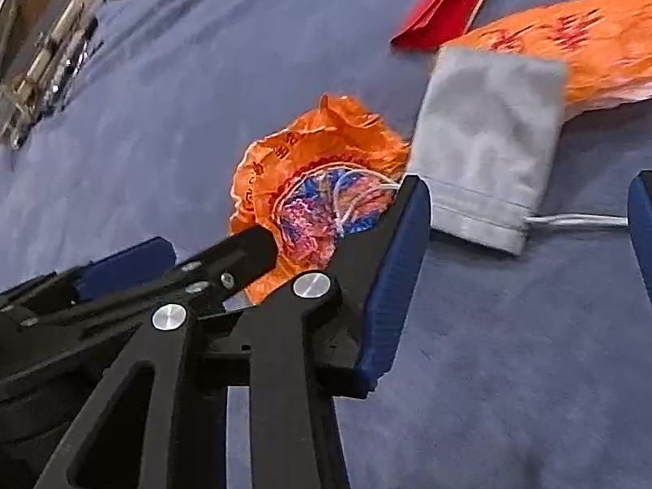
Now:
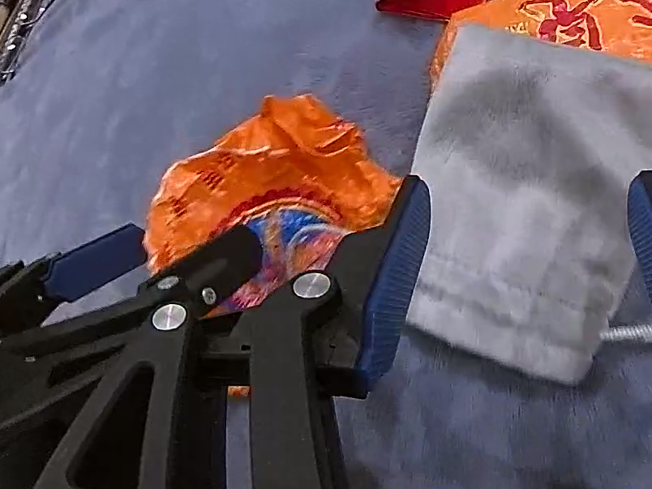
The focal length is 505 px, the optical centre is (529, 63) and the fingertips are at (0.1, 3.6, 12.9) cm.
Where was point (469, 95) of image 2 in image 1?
[450, 85]
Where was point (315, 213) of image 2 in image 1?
[354, 170]
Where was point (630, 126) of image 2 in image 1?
[535, 94]
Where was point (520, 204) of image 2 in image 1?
[478, 145]
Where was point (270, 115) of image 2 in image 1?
[326, 106]
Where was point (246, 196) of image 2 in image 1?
[306, 162]
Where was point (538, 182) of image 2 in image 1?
[488, 130]
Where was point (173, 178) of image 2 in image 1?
[254, 150]
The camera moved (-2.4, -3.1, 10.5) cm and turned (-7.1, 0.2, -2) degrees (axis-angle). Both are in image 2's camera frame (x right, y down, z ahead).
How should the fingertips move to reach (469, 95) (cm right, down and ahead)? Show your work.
Match in image 1: (450, 85)
Lens distortion: small
Corrected for the turn = (450, 85) rotated by (7.1, -0.2, 2) degrees = (448, 20)
Disparity in y = 20 - 95 = -75 px
Pixels from centre = 20 - 63 = -43 px
Depth = (focal length * move down - pixels from centre * move ahead) / disparity = (505 * (-3.1) - (-43) * 10.5) / (-75) = (-1565.5 - (-451.5)) / (-75) = -1114 / (-75) = 14.9 cm
Right of the camera = (x - centre x) * depth / focal length = (469 - 529) * 14.9 / 505 = -1.8 cm
Down from the camera = (y - centre y) * depth / focal length = (95 - 63) * 14.9 / 505 = 0.9 cm
Offset = (right, down, depth) - fingertips = (-1.8, 0.9, 14.9) - (0.1, 3.6, 12.9) = (-1.9, -2.7, 2.0) cm
Is that point where the fingertips would close? no
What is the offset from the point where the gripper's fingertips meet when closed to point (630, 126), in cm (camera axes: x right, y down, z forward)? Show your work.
Match in image 1: (535, 94)
Lens distortion: small
Corrected for the turn = (535, 94) rotated by (7.1, -0.2, 2) degrees = (533, 32)
Disparity in x = 533 - 630 = -97 px
Pixels from centre = 533 - 529 = 4 px
Depth = (focal length * move right - pixels from centre * move ahead) / disparity = (505 * (-2.4) - 4 * 10.5) / (-97) = (-1212 - 42) / (-97) = -1254 / (-97) = 12.9 cm
Right of the camera = (x - centre x) * depth / focal length = (630 - 529) * 12.9 / 505 = 2.6 cm
Down from the camera = (y - centre y) * depth / focal length = (126 - 63) * 12.9 / 505 = 1.6 cm
Offset = (right, down, depth) - fingertips = (2.6, 1.6, 12.9) - (0.1, 3.6, 12.9) = (2.5, -2.0, 0.0) cm
Is that point where the fingertips would close? no
